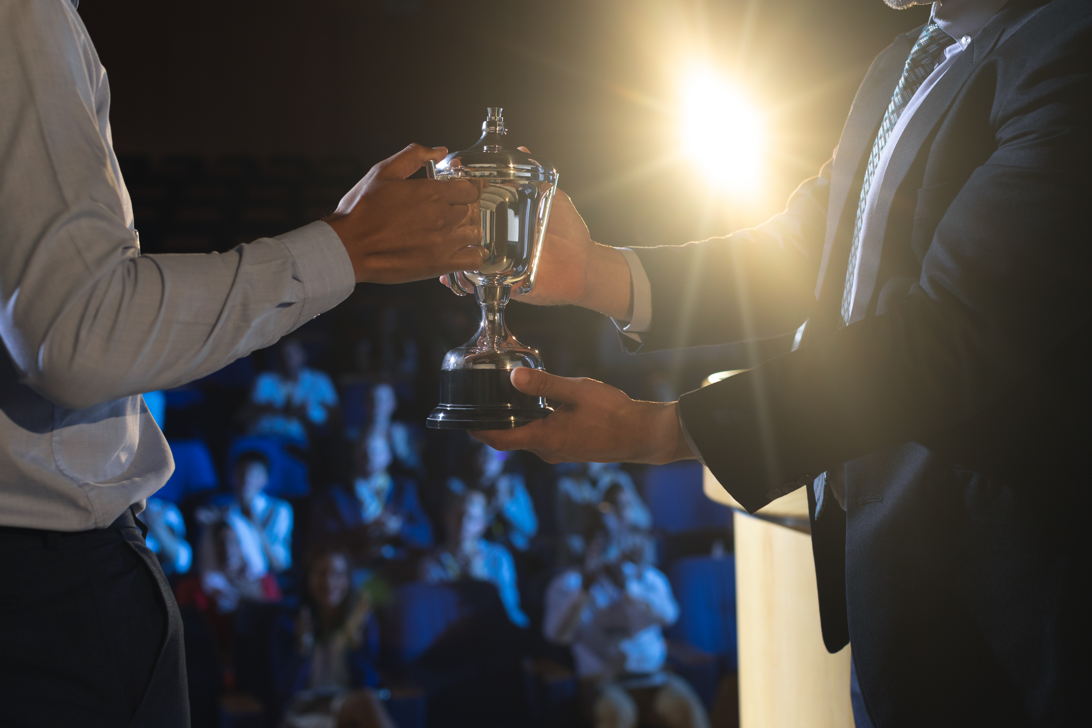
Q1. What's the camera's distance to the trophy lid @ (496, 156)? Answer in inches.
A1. 35.2

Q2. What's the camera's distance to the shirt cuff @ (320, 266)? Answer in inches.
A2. 28.3

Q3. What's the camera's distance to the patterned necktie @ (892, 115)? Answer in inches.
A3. 36.9

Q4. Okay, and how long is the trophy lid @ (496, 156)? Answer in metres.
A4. 0.100

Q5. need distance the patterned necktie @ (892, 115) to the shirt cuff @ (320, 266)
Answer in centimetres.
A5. 57.0

